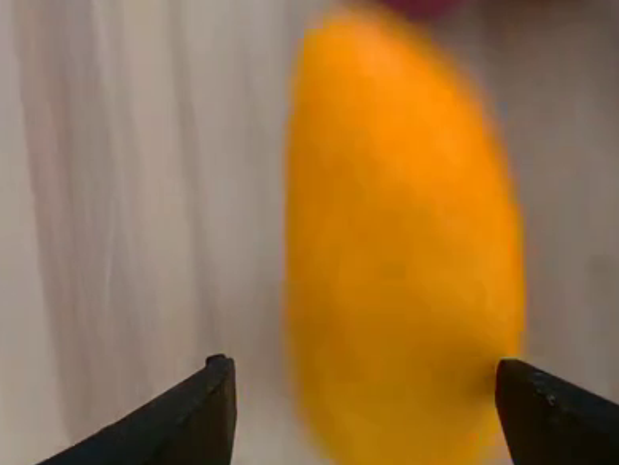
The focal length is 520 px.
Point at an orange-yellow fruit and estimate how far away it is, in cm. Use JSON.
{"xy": [404, 273], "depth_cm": 10.4}
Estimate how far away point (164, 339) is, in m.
0.159
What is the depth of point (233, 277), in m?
0.157
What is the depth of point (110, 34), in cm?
15.5
